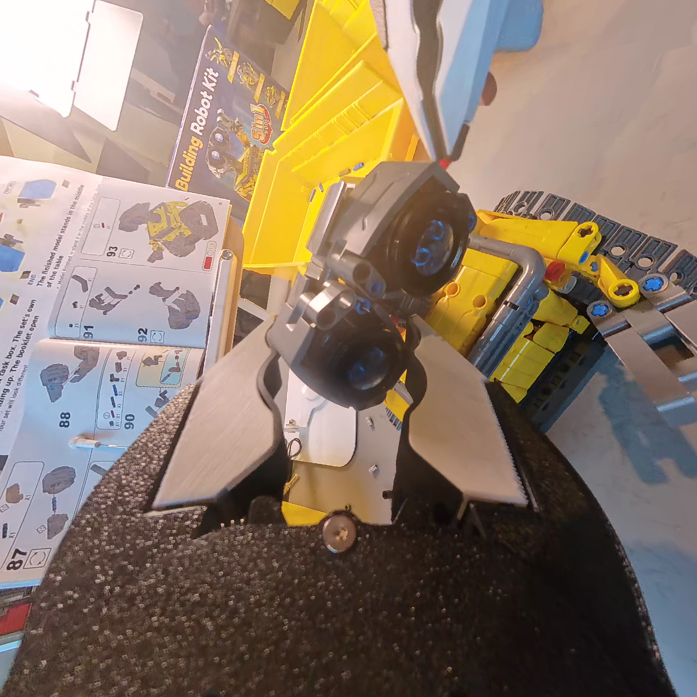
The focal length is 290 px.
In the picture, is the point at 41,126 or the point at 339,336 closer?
the point at 339,336

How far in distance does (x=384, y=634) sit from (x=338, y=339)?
0.07 m

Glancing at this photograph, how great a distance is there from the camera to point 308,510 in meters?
0.34

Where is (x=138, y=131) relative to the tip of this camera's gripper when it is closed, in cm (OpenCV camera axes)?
(-35.6, -35.3, 34.3)

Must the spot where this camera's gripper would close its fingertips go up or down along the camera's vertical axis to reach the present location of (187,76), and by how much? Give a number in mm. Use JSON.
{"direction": "up", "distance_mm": 445}

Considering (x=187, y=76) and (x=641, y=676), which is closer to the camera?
(x=641, y=676)

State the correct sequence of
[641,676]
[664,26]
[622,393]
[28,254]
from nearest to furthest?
[641,676] → [622,393] → [664,26] → [28,254]

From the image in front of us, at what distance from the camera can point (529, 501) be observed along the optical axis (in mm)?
62

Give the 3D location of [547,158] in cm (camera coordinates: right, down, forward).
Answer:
(15.9, -15.1, 23.3)

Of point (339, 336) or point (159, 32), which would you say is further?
point (159, 32)

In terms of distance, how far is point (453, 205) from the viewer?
0.09m

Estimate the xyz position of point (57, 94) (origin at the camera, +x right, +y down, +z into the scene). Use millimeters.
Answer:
(-451, -394, 453)

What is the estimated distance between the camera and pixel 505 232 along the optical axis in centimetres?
13.6

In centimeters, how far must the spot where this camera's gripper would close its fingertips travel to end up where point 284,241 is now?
45.7

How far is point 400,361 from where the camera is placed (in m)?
0.10

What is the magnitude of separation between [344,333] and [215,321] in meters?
0.23

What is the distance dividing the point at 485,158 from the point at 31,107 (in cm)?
59.7

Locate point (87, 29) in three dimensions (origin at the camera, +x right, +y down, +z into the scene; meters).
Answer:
(-0.411, -0.503, 0.461)

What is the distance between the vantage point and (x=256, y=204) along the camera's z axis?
51.7 cm

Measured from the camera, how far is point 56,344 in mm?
248

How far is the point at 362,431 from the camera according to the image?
332 millimetres

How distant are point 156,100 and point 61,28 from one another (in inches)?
4.95

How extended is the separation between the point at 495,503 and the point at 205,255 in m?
0.33

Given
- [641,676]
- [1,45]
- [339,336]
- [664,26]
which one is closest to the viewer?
[641,676]

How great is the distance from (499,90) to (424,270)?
0.32 metres

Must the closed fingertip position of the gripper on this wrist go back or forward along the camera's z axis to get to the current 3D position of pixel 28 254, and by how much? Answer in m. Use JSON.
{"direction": "forward", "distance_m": 0.119}

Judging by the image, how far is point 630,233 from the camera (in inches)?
4.47
